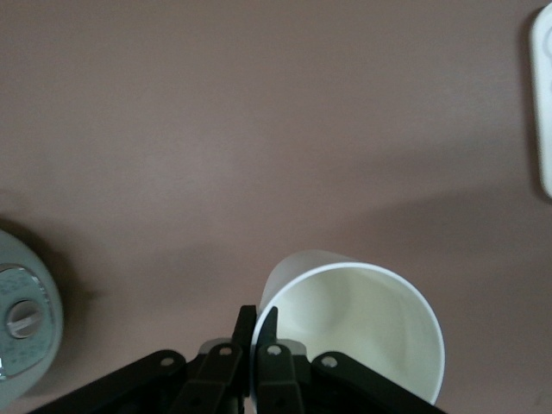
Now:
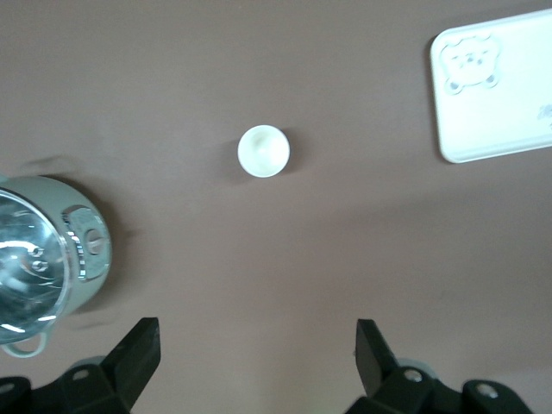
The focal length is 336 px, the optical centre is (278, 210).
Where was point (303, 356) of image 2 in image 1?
out of view
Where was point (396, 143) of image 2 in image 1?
[472, 174]
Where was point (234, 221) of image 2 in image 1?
[230, 283]
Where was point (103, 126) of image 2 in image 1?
[53, 150]
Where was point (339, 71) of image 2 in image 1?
[385, 67]
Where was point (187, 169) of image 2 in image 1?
[166, 209]
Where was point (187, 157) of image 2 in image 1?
[165, 193]
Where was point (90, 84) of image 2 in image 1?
[37, 92]
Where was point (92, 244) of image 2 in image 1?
[18, 325]
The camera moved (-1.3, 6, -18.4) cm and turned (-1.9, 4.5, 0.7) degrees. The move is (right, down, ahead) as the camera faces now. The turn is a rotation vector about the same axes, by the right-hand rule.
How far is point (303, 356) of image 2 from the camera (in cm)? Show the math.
Same point in image 1: out of view, so can't triangulate
Depth by eye ≈ 64.7 cm
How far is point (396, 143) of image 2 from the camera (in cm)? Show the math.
Same point in image 1: (472, 174)
Lens distortion: small
With the camera's turn undone = (472, 174) rotated by (1.9, -4.5, -0.7) degrees = (438, 162)
Disparity in x = 438 - 396 = 42 px
Pixels from centre = 438 - 278 = 160 px
Depth = (focal length · move right - pixels from centre · move ahead) / disparity = (336 · (-1.3) - 160 · (-18.4)) / 42 = (-436.8 - (-2944)) / 42 = 2507.2 / 42 = 59.7 cm
